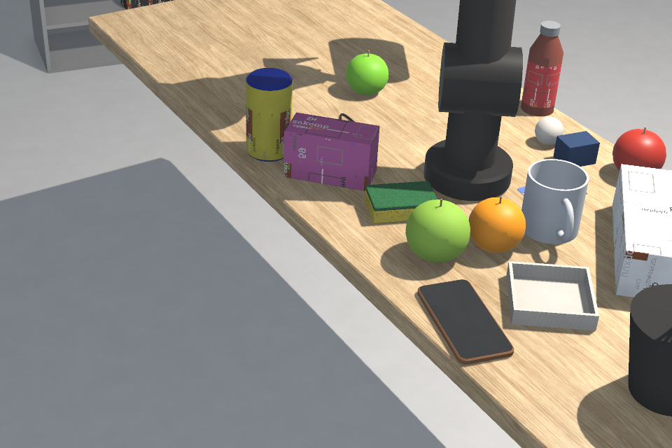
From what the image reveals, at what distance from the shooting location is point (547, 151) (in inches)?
64.94

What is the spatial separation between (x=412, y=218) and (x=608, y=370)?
0.306 m

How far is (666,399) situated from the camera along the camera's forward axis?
116.9 cm

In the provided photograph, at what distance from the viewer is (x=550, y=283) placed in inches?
53.98

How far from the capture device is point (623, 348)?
1276mm

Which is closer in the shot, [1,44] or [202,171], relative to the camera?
[202,171]

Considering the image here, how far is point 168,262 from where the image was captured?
2.403 meters

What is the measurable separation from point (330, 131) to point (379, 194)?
11.7cm

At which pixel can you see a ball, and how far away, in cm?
(548, 130), 163.8 cm

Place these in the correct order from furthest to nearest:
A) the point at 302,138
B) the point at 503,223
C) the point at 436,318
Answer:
the point at 302,138
the point at 503,223
the point at 436,318

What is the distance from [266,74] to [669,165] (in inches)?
63.36

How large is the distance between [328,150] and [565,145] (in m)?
0.355

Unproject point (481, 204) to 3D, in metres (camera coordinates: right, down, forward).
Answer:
(0.186, -0.026, 1.407)

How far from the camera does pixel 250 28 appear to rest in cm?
197.2

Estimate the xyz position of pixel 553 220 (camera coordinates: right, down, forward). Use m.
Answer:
(0.283, -0.004, 1.427)

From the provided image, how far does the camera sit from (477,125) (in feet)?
4.869

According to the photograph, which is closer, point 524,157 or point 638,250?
point 638,250

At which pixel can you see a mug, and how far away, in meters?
(554,206), 1.415 meters

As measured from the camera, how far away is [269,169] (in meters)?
1.573
